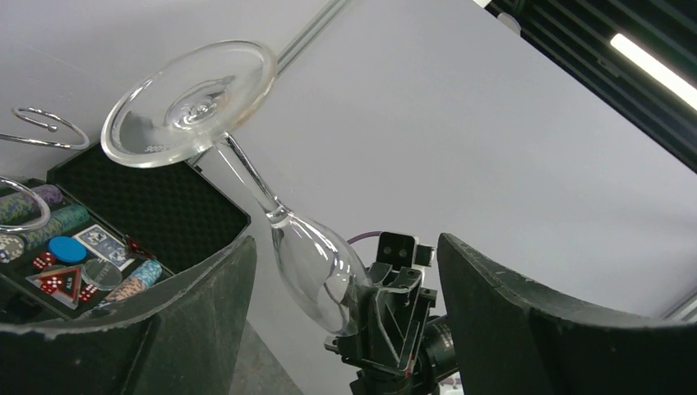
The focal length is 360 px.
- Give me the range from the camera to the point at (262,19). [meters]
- 0.80 m
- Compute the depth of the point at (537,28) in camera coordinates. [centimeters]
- 253 cm
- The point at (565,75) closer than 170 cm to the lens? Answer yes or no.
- Yes
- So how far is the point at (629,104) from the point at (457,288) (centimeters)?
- 292 cm
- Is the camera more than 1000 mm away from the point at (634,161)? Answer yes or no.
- No
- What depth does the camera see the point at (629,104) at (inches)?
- 92 in
